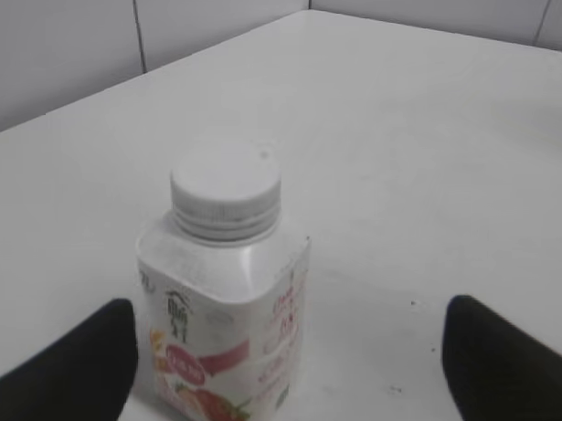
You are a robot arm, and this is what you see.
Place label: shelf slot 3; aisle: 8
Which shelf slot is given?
Shelf slot 3
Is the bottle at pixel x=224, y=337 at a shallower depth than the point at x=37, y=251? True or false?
True
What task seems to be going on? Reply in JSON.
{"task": "reaching to grasp an item on a white surface"}
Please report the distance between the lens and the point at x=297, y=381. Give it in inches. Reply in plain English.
Its depth is about 8.6 in.
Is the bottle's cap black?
No, it's white.
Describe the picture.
A white bottle with red and green fruit-like graphics stands on a white surface, with two dark, blurry gripper fingers at the lower edges.
